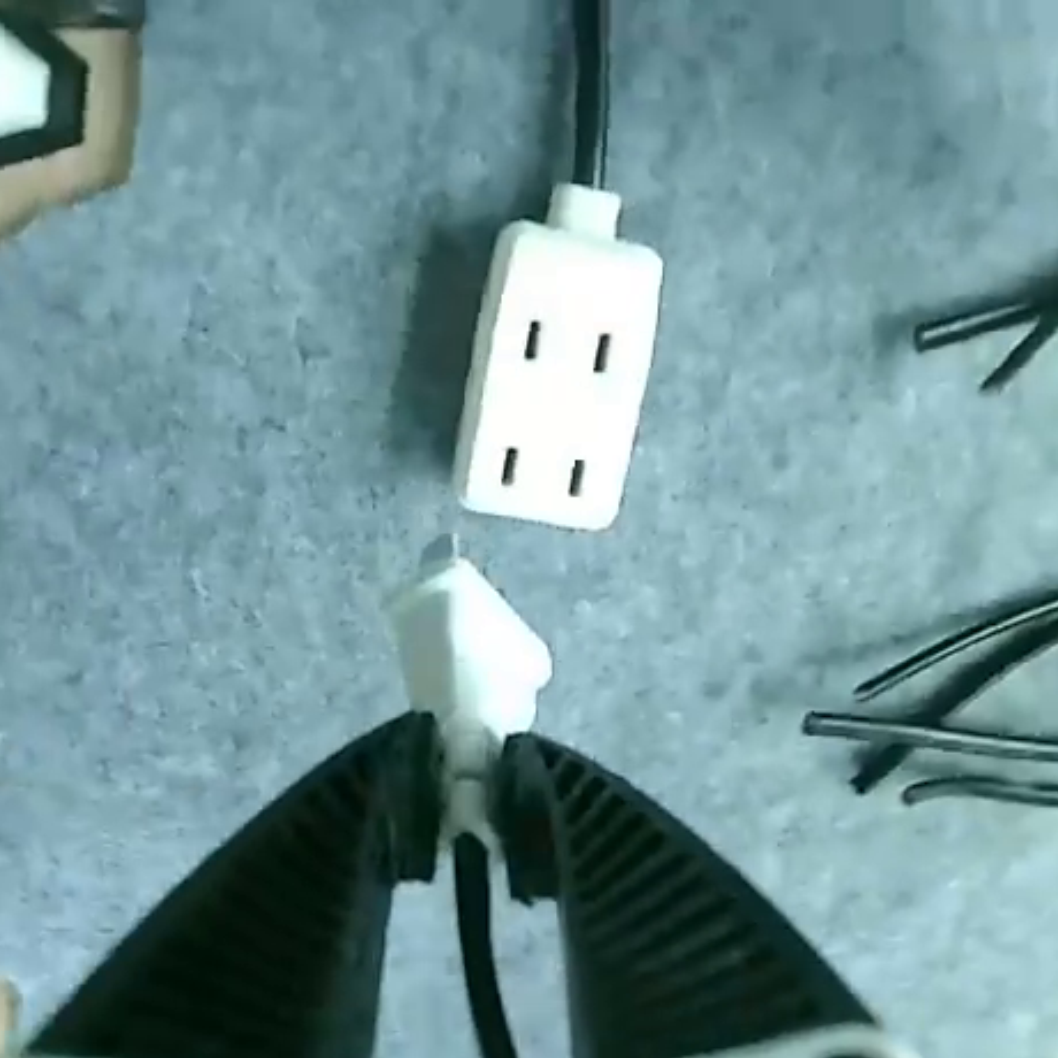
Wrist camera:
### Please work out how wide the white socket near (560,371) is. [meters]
Around 0.030 meters across.

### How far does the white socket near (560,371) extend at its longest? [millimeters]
Estimated 56 millimeters.

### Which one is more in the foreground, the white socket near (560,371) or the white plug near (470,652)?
I'd say the white plug.

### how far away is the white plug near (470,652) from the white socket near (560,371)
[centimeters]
The distance is about 5.7 centimeters.

